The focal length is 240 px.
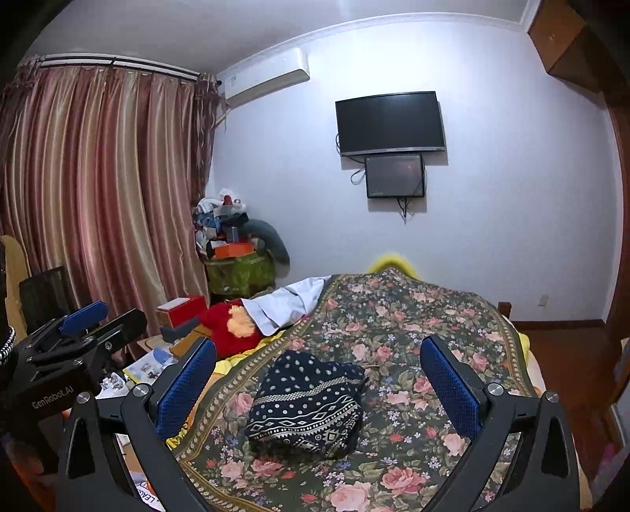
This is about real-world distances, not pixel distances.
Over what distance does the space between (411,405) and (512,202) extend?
159.2 cm

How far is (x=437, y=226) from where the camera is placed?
1518 millimetres

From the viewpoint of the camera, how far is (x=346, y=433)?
0.315 metres

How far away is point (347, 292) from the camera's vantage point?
3.250 ft

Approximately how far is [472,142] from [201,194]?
7.624 feet

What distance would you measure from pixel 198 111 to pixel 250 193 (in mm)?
1022

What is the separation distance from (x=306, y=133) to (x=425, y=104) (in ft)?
3.120

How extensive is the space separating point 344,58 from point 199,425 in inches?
90.52

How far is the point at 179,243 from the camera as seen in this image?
5.756 ft

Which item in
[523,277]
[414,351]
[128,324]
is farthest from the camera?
[523,277]

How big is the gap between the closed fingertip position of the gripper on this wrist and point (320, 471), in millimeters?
312

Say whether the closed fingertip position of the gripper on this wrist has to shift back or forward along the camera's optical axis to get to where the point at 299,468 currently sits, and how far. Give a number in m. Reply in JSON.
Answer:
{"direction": "forward", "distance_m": 0.173}

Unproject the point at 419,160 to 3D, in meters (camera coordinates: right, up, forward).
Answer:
(0.671, 0.692, 1.383)

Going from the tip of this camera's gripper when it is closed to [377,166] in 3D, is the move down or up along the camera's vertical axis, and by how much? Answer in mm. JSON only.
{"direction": "up", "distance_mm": 712}

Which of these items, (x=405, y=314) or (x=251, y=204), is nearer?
(x=405, y=314)

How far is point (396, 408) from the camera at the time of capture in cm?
40.3

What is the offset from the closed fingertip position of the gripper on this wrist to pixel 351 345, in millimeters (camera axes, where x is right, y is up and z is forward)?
(95, -190, 527)

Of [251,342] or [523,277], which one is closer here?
[251,342]

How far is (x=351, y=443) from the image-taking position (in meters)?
0.330

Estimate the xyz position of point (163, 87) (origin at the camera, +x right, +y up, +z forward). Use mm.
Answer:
(-1367, 1583, 1371)

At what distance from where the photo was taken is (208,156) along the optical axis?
6.704 ft

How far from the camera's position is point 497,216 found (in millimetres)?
1306

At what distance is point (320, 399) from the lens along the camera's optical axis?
40.9 cm

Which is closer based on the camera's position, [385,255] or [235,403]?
[235,403]

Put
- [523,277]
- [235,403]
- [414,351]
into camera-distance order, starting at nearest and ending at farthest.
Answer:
[235,403] < [414,351] < [523,277]

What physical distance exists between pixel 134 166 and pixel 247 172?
1032 millimetres

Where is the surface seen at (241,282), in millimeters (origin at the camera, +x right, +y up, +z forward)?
(-567, -126, 1747)
